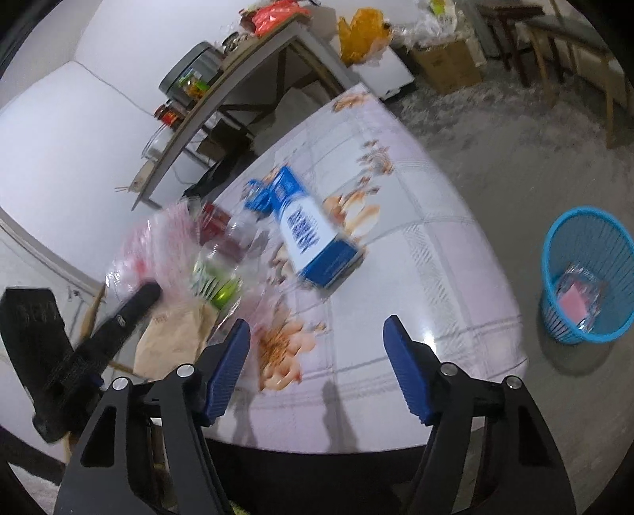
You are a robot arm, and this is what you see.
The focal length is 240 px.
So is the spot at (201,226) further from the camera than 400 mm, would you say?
No

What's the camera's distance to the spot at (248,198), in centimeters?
36.7 cm

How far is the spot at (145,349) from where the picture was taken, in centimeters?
21.8 cm

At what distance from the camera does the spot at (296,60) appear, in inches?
47.2 in

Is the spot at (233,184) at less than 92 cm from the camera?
Yes

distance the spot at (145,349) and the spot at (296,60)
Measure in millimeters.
1732 mm

